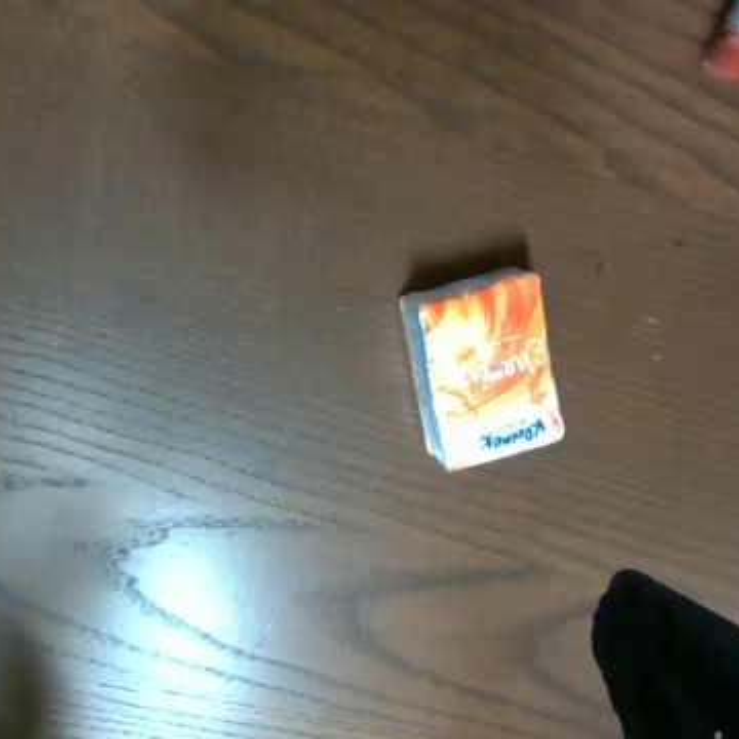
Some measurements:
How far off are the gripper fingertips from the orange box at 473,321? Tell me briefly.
It's 18.8 cm.
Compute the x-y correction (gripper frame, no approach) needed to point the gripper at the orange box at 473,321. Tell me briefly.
Move 7.7 cm right and 2.4 cm down.
